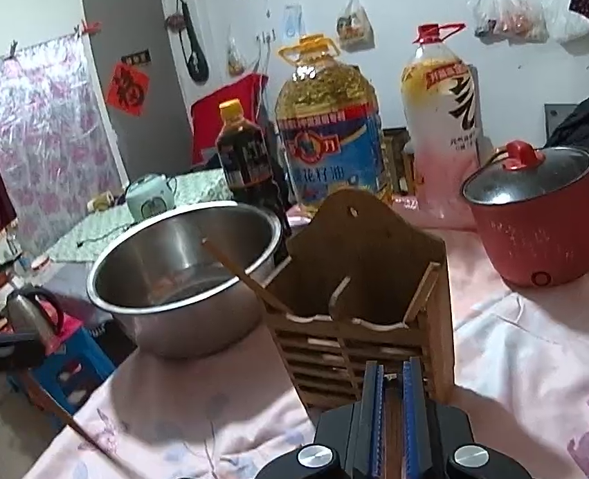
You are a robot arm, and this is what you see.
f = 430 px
- depth to the tablecloth located at (x=533, y=376): 339 mm
- depth to the spot at (x=144, y=121): 2944 mm
- depth to the spot at (x=214, y=477): 350 mm
- depth to the spot at (x=187, y=388): 474 mm
- depth to the spot at (x=340, y=311): 320 mm
- depth to the spot at (x=134, y=172): 2883 mm
- further back: the spot at (x=581, y=202) or the spot at (x=131, y=16): The spot at (x=131, y=16)
- range the spot at (x=144, y=121) to the spot at (x=581, y=202): 3056 mm
